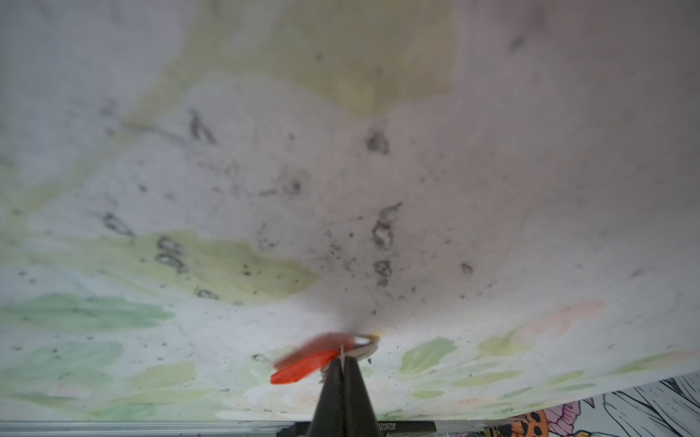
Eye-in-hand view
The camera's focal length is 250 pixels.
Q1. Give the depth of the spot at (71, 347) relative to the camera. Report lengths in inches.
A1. Roughly 3.4in.

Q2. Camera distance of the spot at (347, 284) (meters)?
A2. Roughly 0.075m.

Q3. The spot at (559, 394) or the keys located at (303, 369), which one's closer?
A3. The keys located at (303, 369).

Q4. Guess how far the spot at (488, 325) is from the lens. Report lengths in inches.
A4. Roughly 4.3in.

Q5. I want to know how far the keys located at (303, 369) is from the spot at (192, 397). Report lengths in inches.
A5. Roughly 3.0in.

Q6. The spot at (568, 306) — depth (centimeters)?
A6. Roughly 10.3cm.

